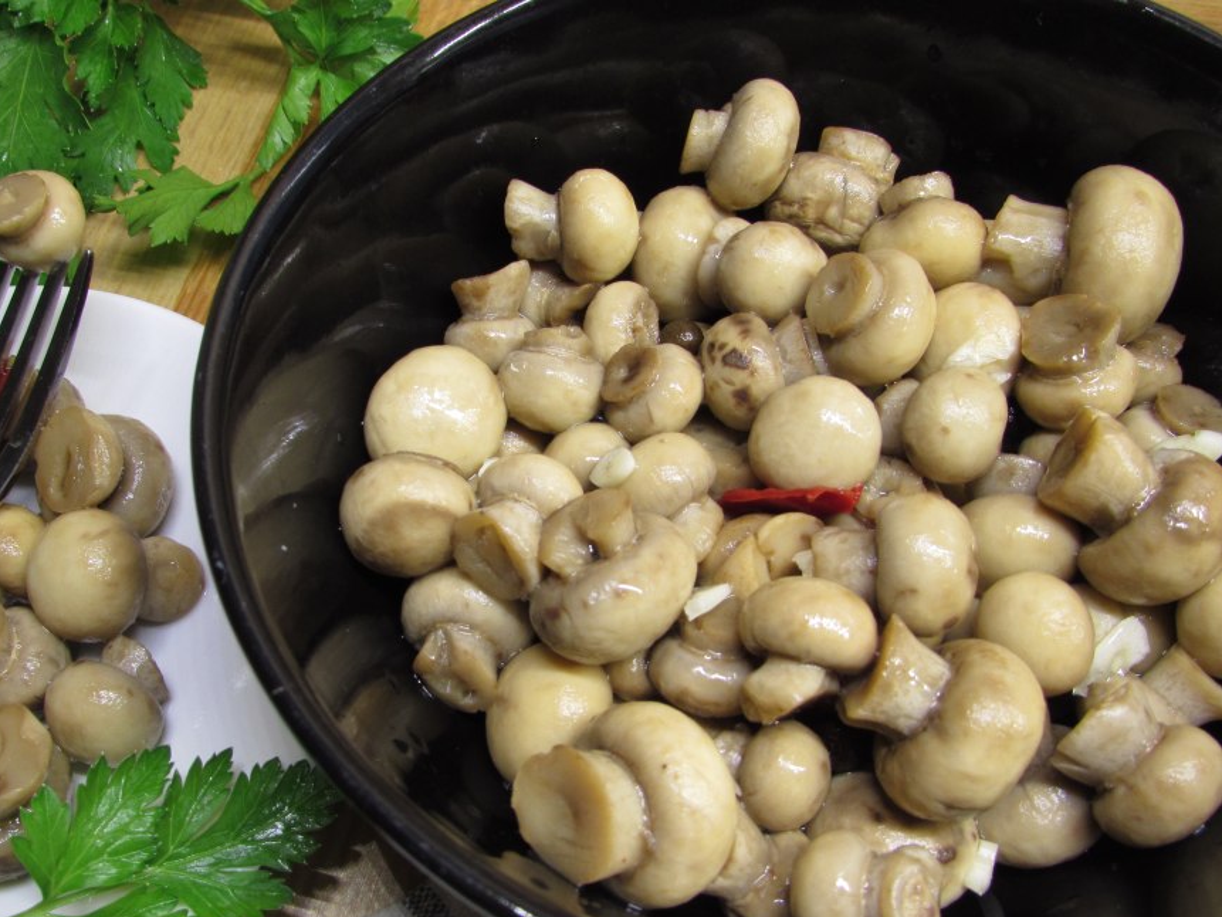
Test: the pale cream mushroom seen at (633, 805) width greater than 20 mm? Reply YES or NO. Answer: YES.
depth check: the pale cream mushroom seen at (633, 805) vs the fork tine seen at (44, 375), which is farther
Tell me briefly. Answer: The fork tine is farther.
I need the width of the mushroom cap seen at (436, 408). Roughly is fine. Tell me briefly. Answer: Just about 26 mm.
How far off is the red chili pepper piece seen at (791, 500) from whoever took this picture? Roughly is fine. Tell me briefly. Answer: It's roughly 343 mm from the lens.
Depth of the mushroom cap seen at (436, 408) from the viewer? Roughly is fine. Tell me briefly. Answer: Somewhere near 348 mm.
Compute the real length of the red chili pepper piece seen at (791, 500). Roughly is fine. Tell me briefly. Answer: About 26 mm, I think.
